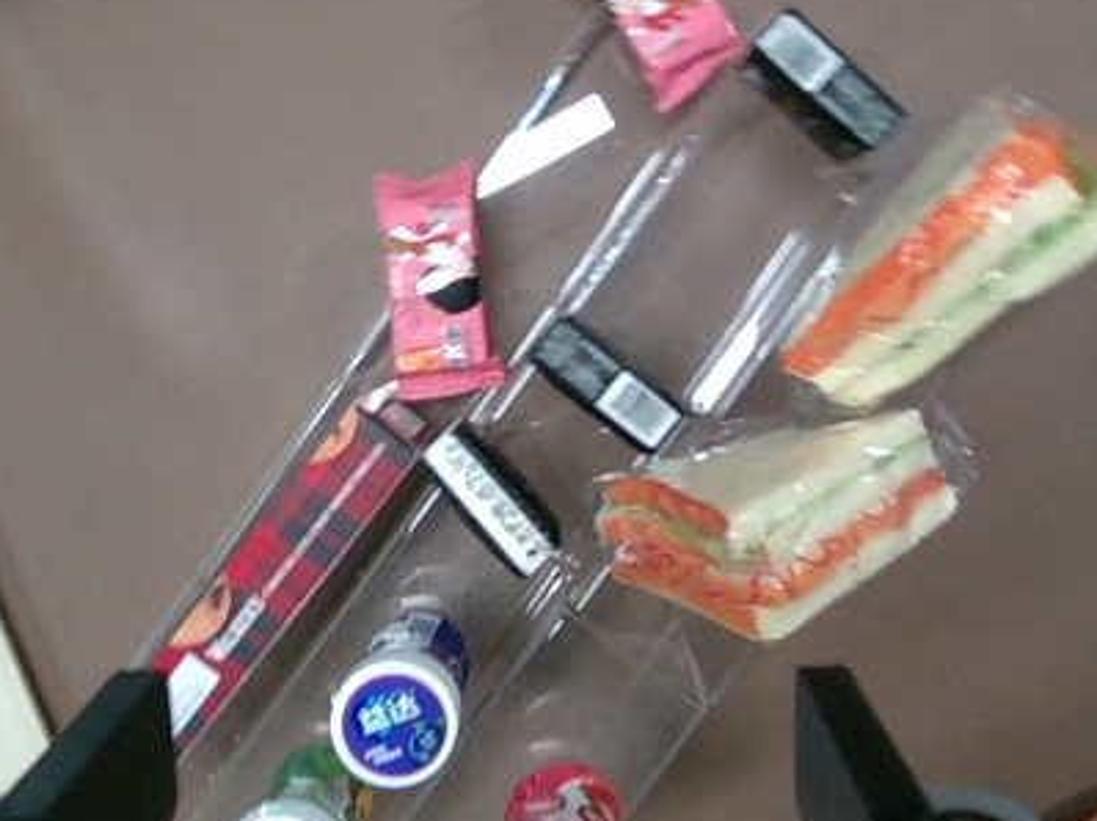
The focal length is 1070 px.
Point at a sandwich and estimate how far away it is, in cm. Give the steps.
Location: (963, 260)
Edge pixels: (824, 395), (1083, 136)
Span in the image = √((1083 − 824)² + (395 − 136)²) = 366 px
Actual span ≈ 14.5 cm
Depth = focal length × actual span ÷ span in the image = 1070 × 14.5 ÷ 366 = 42.4 cm
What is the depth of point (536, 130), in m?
0.620
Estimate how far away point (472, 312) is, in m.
0.554
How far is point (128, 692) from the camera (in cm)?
12.9
